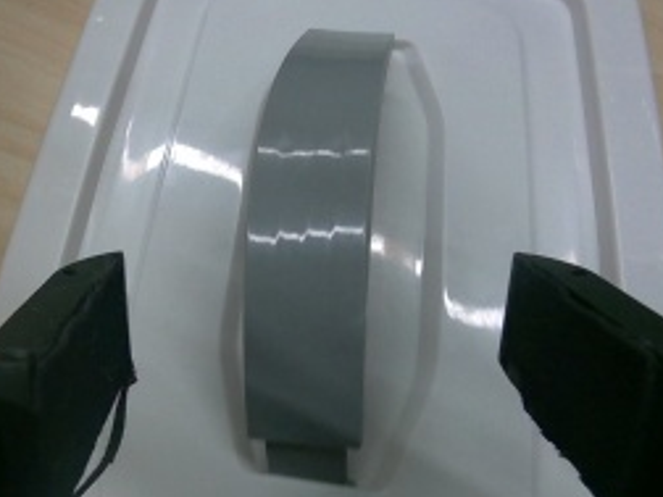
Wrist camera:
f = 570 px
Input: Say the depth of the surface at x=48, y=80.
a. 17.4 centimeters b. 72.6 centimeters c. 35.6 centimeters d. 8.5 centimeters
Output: a
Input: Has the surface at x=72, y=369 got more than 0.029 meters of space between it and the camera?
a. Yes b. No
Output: a
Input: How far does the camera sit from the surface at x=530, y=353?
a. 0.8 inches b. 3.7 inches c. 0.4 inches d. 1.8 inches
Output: b
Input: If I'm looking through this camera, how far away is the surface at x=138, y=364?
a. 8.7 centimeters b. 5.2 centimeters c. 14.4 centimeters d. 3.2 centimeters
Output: c
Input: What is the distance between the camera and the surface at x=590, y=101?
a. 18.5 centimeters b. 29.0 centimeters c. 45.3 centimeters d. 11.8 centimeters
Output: a
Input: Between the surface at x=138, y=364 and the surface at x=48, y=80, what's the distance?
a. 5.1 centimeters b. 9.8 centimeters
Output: b
